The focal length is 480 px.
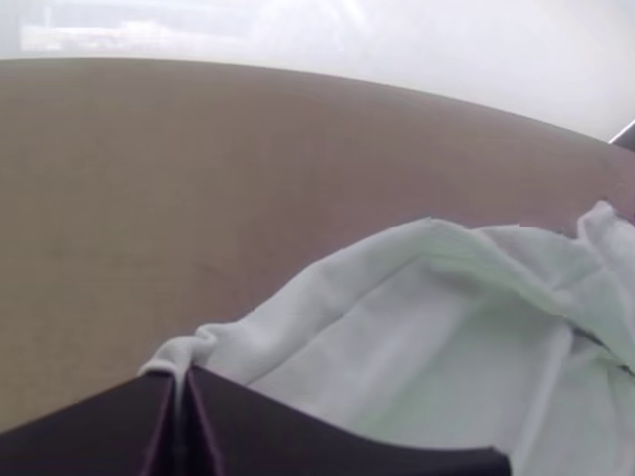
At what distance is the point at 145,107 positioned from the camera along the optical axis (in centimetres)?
25.9

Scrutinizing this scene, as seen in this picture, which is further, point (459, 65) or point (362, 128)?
point (459, 65)

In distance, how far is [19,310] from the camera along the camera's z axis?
180mm

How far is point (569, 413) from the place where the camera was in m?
0.30

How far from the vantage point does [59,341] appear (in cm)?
18.3

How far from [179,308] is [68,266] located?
2.26 inches

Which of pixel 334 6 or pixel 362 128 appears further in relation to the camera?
pixel 334 6

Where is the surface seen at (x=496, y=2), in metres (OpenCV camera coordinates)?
(0.277, -0.325, 0.586)

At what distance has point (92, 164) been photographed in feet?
0.75

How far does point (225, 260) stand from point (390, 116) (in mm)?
187

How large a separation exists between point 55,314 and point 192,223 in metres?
0.08

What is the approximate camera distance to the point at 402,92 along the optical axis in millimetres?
377

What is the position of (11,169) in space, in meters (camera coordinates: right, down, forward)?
(-0.155, -0.038, 0.206)

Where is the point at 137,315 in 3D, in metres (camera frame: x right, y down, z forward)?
(-0.082, 0.036, 0.205)

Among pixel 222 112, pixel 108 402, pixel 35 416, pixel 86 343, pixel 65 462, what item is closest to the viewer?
pixel 65 462

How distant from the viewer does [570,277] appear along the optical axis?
31.1 cm

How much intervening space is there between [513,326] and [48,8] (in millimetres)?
518

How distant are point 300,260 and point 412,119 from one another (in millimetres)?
173

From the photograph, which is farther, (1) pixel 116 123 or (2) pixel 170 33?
(2) pixel 170 33

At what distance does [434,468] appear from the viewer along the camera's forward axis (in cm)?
4.3

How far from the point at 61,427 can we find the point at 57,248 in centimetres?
17.1

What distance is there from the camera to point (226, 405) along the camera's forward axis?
0.245 feet

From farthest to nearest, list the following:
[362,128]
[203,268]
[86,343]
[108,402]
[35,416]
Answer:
[362,128], [203,268], [86,343], [35,416], [108,402]
